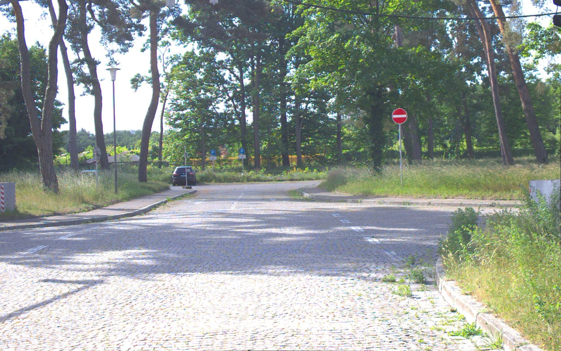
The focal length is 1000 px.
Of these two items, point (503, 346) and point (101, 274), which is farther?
point (101, 274)

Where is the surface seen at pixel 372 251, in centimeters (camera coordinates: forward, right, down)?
(1644, 154, 129)

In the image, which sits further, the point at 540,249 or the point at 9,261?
the point at 9,261

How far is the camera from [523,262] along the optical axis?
9693mm

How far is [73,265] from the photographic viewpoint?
1541 cm

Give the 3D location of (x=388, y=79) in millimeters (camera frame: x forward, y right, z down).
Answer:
(39365, 4316, -3601)

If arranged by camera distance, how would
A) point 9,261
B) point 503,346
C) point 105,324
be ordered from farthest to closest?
point 9,261 → point 105,324 → point 503,346

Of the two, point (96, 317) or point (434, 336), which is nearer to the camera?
point (434, 336)

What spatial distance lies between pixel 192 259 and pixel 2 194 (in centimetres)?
1497

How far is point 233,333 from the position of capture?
29.2 ft

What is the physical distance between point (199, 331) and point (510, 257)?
3.39m

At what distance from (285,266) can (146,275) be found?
1.96 m

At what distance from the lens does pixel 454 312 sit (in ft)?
33.6

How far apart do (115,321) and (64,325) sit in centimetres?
48

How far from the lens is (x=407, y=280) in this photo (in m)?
12.6

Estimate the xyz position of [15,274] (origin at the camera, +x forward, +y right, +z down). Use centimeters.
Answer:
(1437, -377, 146)

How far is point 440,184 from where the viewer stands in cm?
3642

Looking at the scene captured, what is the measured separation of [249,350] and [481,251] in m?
5.55

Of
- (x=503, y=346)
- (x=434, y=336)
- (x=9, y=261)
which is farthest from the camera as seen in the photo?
(x=9, y=261)

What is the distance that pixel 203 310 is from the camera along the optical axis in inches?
405

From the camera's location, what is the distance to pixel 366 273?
43.6ft

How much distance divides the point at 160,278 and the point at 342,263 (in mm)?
2845

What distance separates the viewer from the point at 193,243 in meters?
18.7
